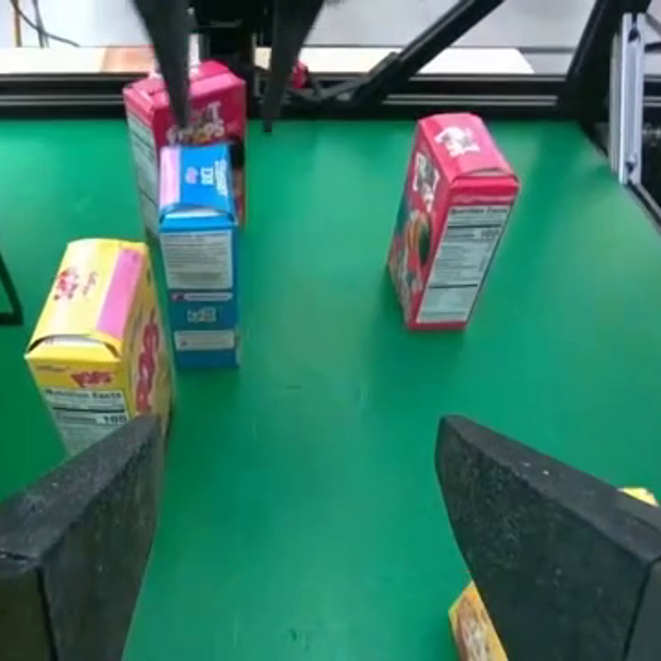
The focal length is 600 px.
Q1. To get my fingers lined up with the yellow box at pixel column 465, row 616, which way and how far do I move sideways? In m, please.
A1. right: 0.089

Q2. Let me know the depth of the blue cereal box at pixel column 199, row 228. In m, please. Just the number.
A2. 0.301

Q3. Relative to the hand, does the blue cereal box at pixel column 199, row 228 fall on the left or right?
A3. left

Q4. Is the red box at pixel column 215, row 85 left or right of the robot hand?
A4. left

Q5. Please estimate how far the yellow box at pixel column 465, row 616 lies ahead of the gripper tips along its pointing axis. In m, please. Just the number.
A5. 0.113

Q6. Estimate how much forward motion is left before the fingertips come level with the red box at pixel column 215, row 85. In m, please. Just the number.
A6. 0.333

